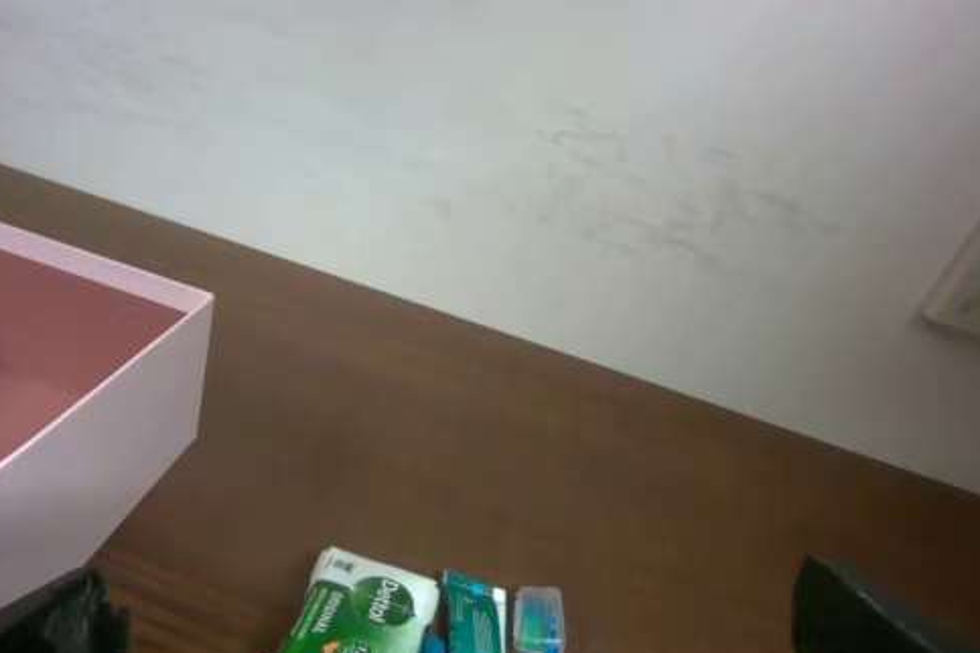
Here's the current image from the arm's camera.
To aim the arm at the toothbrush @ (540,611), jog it 2.1 inches right and 6.6 inches down.
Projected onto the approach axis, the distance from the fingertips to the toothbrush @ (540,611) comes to 6.5 inches.
